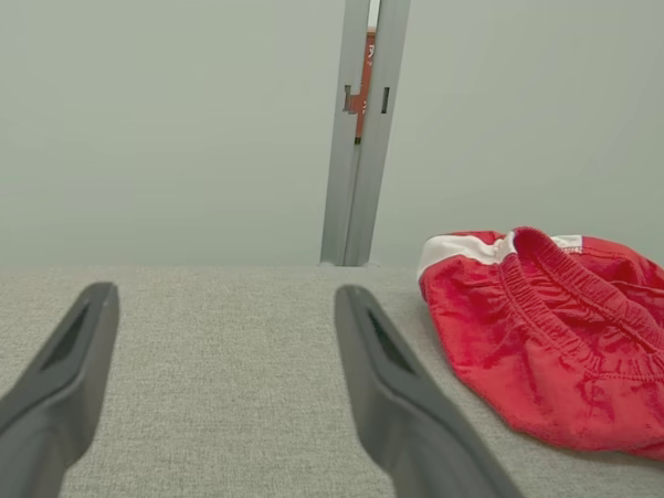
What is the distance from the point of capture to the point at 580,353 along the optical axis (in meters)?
0.345

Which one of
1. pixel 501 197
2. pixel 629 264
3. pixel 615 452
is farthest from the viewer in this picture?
pixel 501 197

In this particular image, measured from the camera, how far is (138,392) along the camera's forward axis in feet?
1.021

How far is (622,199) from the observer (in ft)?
3.003

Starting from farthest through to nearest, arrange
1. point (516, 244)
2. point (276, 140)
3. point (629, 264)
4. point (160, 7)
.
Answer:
point (276, 140) → point (160, 7) → point (629, 264) → point (516, 244)

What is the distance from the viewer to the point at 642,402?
317 millimetres

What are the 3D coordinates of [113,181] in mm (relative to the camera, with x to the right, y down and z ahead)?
(-312, -100, 741)

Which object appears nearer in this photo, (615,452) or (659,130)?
(615,452)

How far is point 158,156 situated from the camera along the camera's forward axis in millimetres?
742

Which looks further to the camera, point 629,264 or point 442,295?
point 629,264

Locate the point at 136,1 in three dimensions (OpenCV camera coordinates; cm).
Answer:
(-24.4, -31.7, 66.0)

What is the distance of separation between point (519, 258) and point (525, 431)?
0.124 metres

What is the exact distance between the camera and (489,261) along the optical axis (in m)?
0.407

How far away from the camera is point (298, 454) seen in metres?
0.287

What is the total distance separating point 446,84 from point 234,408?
608mm

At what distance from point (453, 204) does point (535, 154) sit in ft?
0.422

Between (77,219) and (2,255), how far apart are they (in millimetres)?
139

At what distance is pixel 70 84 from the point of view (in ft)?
2.222

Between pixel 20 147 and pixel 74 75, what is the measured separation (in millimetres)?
131

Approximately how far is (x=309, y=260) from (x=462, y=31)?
37.0 centimetres

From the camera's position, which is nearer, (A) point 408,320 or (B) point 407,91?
(A) point 408,320

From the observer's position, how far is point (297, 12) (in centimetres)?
71.1

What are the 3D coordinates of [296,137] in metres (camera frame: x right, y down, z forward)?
(-0.050, -0.157, 0.775)
